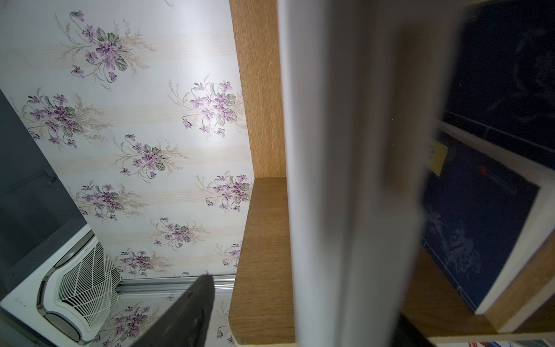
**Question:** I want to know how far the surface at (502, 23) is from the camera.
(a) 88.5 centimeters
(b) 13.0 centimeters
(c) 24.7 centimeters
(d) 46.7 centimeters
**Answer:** (b)

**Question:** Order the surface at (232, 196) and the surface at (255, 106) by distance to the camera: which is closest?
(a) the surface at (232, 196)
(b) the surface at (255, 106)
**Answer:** (b)

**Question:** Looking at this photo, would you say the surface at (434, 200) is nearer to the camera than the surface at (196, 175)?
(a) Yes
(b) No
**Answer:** (a)

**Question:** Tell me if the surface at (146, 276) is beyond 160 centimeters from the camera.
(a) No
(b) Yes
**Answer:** (a)

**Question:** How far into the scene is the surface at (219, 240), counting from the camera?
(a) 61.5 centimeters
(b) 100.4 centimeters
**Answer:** (a)

